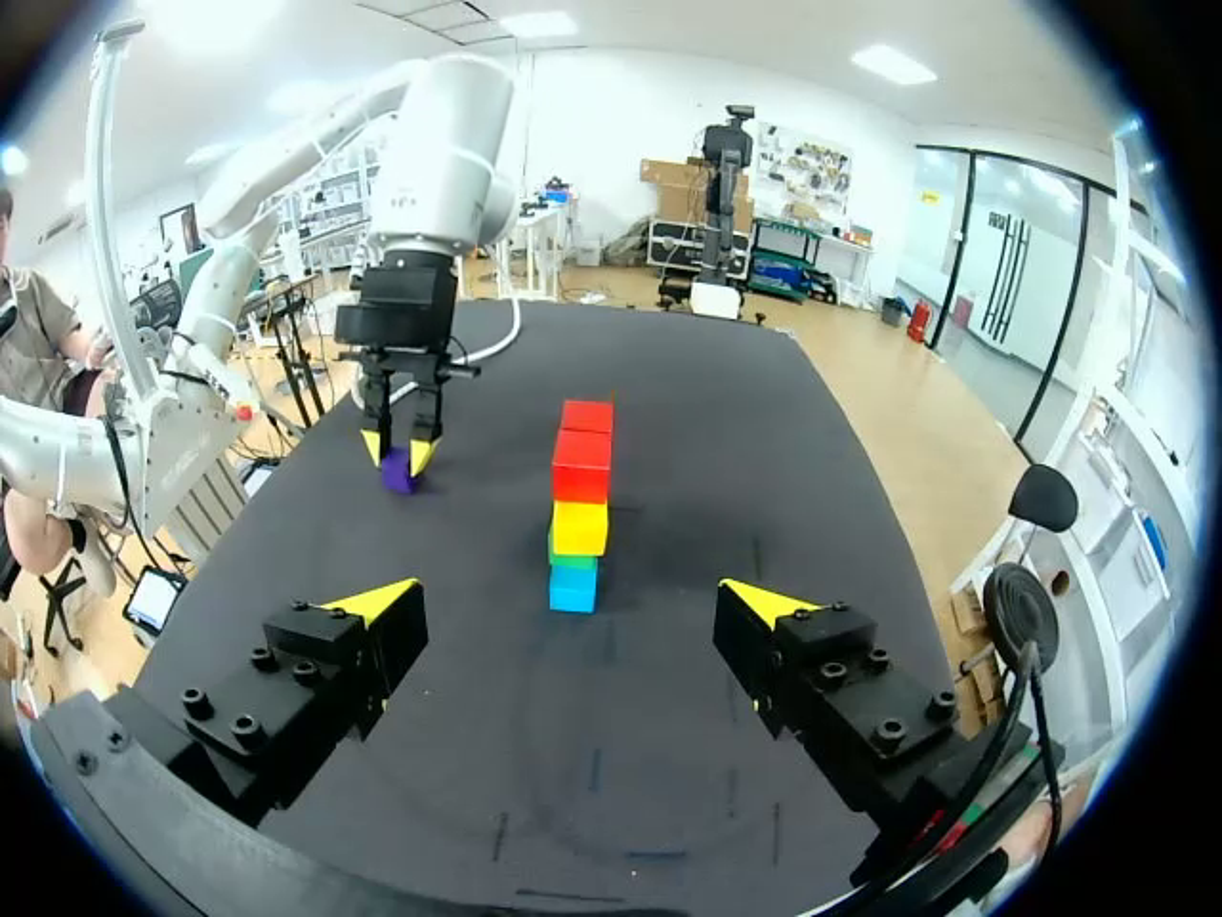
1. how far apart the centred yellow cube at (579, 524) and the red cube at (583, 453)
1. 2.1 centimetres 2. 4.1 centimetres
2
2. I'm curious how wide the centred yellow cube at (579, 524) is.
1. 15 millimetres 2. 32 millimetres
2
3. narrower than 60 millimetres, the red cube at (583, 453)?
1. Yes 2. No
1
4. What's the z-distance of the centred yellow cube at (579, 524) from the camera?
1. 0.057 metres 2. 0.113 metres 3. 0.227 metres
3
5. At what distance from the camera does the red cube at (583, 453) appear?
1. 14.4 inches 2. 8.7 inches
2
